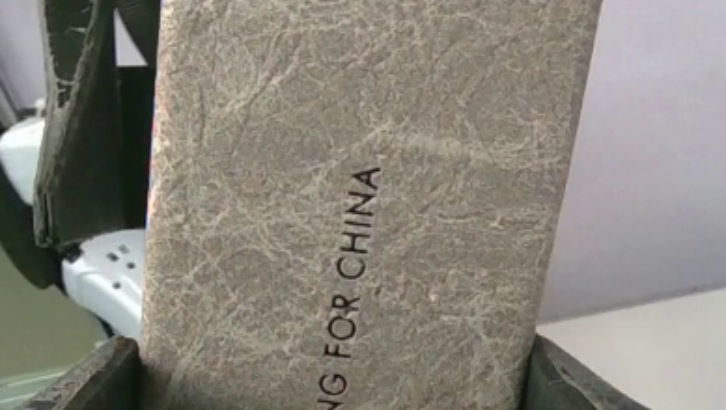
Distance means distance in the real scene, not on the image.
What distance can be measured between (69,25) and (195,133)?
11.1 cm

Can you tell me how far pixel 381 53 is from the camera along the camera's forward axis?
4.72 inches

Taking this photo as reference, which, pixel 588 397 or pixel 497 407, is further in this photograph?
pixel 497 407

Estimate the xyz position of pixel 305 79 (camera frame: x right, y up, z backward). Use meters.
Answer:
(-0.009, 0.018, -0.121)

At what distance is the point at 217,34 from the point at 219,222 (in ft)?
0.09

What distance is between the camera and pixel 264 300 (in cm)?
12.7

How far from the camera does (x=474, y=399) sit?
130mm

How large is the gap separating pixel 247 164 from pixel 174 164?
0.037 feet

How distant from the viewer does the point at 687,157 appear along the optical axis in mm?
770

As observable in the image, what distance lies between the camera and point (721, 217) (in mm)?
799

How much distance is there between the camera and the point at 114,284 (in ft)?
1.80

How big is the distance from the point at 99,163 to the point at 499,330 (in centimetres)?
11.9

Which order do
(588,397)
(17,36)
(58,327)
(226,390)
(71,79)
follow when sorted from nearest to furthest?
(588,397) → (226,390) → (71,79) → (17,36) → (58,327)

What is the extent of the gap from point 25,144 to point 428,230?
0.45 m

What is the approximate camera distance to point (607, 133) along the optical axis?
0.76 meters

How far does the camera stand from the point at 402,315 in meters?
0.13

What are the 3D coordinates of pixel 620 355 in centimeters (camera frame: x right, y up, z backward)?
(23.0, -13.5, -71.6)

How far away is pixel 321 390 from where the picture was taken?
0.13 metres

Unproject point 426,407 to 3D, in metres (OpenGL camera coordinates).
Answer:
(0.010, -0.033, -0.130)

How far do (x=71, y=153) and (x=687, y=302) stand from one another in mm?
688

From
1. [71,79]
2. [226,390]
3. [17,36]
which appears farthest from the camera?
[17,36]

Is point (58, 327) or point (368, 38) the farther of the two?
point (58, 327)

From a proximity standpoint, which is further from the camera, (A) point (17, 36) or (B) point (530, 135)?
(A) point (17, 36)
